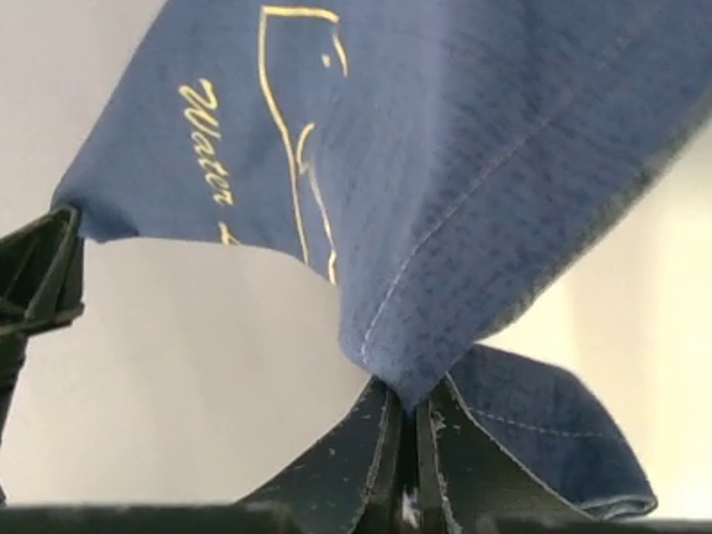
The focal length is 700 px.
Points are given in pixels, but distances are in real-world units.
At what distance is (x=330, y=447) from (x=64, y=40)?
80.2 centimetres

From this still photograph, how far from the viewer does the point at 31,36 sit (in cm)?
77.5

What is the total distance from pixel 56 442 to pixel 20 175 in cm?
32.5

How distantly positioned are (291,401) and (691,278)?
695mm

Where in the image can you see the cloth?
[540, 72]

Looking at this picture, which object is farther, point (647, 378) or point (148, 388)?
point (148, 388)

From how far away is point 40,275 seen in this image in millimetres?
511

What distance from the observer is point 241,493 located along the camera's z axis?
3.229 ft

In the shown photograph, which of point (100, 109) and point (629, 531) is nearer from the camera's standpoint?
point (629, 531)

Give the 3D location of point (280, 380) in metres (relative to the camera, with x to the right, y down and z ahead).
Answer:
(-0.100, 0.154, 0.961)

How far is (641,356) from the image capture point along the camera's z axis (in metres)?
0.418

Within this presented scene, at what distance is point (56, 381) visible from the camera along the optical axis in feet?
2.853

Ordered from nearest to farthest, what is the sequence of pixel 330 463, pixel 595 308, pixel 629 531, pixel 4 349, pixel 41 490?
pixel 629 531
pixel 330 463
pixel 595 308
pixel 4 349
pixel 41 490

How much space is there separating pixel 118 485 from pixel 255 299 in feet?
0.967

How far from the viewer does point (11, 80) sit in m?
0.780

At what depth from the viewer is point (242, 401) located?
3.124 ft

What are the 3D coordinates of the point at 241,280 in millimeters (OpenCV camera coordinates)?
(-144, 17, 909)

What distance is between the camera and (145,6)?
0.800m
